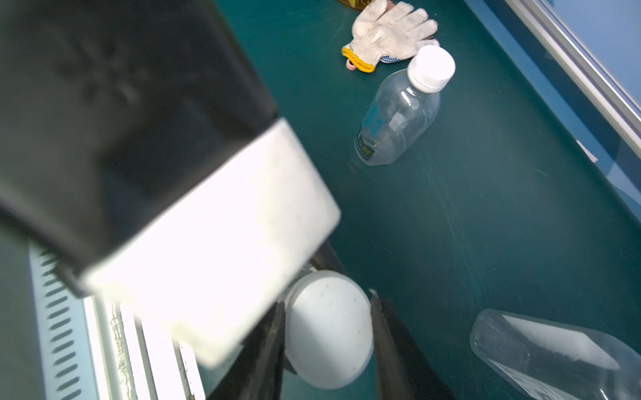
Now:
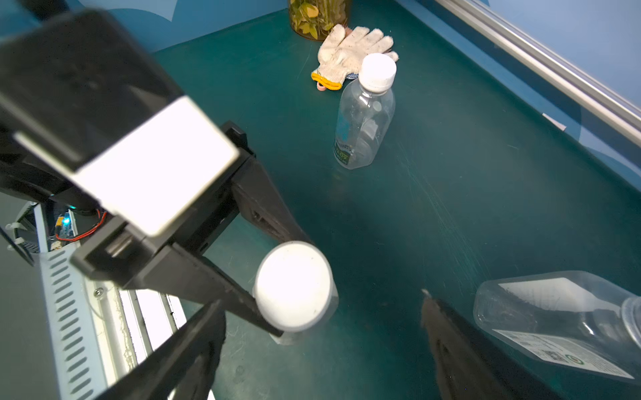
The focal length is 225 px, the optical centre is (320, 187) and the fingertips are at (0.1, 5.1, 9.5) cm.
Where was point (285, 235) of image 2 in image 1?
[317, 262]
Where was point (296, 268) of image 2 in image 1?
[339, 314]
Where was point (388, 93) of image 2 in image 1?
[436, 95]
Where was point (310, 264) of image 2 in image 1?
[353, 309]
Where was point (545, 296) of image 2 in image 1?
[559, 347]
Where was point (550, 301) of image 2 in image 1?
[564, 354]
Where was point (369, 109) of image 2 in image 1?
[409, 108]
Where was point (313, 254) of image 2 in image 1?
[355, 293]
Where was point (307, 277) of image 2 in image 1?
[349, 326]
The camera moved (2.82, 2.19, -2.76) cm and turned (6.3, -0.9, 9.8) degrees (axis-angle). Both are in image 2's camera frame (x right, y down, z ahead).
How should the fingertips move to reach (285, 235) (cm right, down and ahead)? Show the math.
Same point in image 1: (317, 262)
Lens distortion: small
With the camera's turn undone = (317, 262) rotated by (-6.3, 0.9, -9.8) degrees = (336, 290)
Disparity in y = 290 − 235 = 55 px
Pixels from centre = 290 − 187 = 103 px
Depth = (focal length × move down − pixels from centre × move ahead) / disparity = (225 × 2.19 − 103 × (-2.76)) / 55 = (492.75 − (-284.28)) / 55 = 777.03 / 55 = 14.1 cm
Right of the camera ≈ -2.2 cm
Down from the camera ≈ 2.8 cm
From the fingertips = (right, down, depth) − fingertips = (-2.2, 2.8, 14.1) − (0.1, 5.1, 9.5) = (-2.3, -2.3, 4.6) cm
Between the fingers? no
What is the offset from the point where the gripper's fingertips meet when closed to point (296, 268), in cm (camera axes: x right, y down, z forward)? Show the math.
Same point in image 1: (339, 314)
Lens distortion: small
With the camera's turn undone = (339, 314) rotated by (-6.3, 0.9, -9.8) degrees = (369, 343)
Disparity in y = 343 − 268 = 75 px
Pixels from centre = 343 − 187 = 156 px
Depth = (focal length × move down − pixels from centre × move ahead) / disparity = (225 × 2.19 − 156 × (-2.76)) / 75 = (492.75 − (-430.56)) / 75 = 923.31 / 75 = 12.3 cm
Right of the camera ≈ -1.3 cm
Down from the camera ≈ 4.1 cm
From the fingertips = (right, down, depth) − fingertips = (-1.3, 4.1, 12.3) − (0.1, 5.1, 9.5) = (-1.4, -1.0, 2.8) cm
Between the fingers? no
